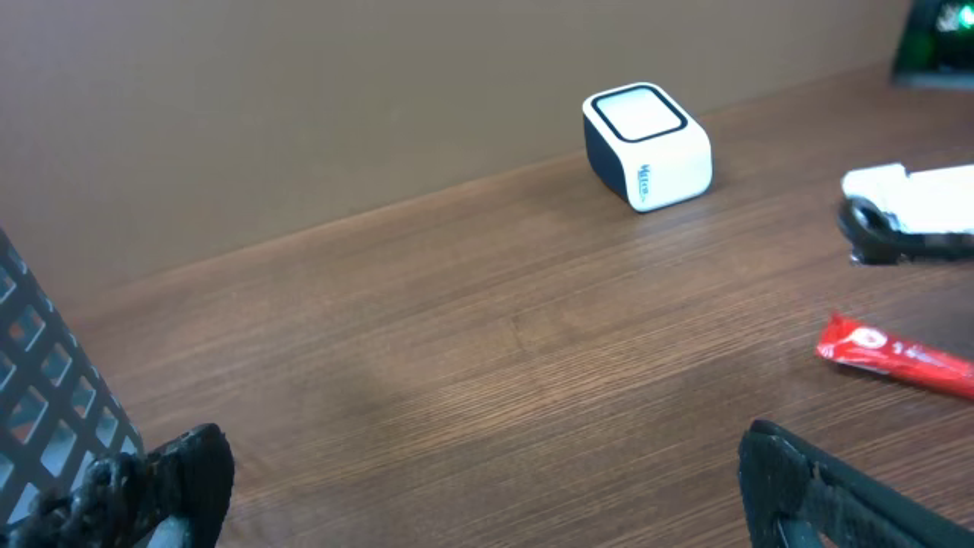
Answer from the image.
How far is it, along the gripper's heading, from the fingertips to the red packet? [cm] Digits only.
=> 16.3
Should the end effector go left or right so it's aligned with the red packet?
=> right
